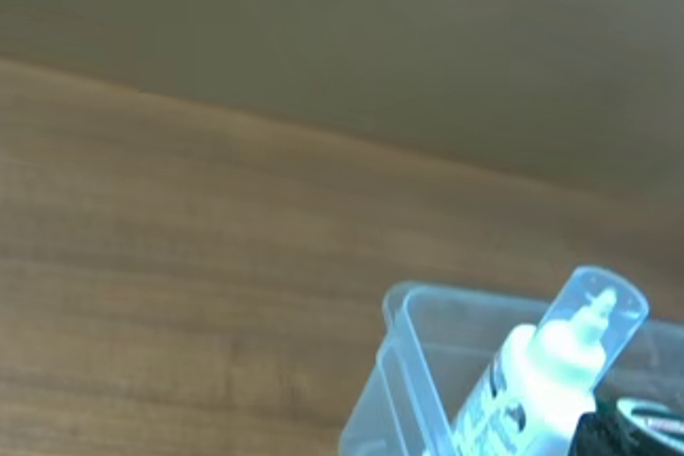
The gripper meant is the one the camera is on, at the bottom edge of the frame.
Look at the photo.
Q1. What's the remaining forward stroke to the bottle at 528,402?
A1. Measured along the approach axis, the fingertips are short of the bottle at 528,402 by 139 mm.

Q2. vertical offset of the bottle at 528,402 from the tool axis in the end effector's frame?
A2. For the arm to point straight at the bottle at 528,402, its up/down shift in gripper coordinates is 119 mm down.

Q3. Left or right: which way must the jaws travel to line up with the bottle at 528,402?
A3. The bottle at 528,402 lies to the gripper's right.

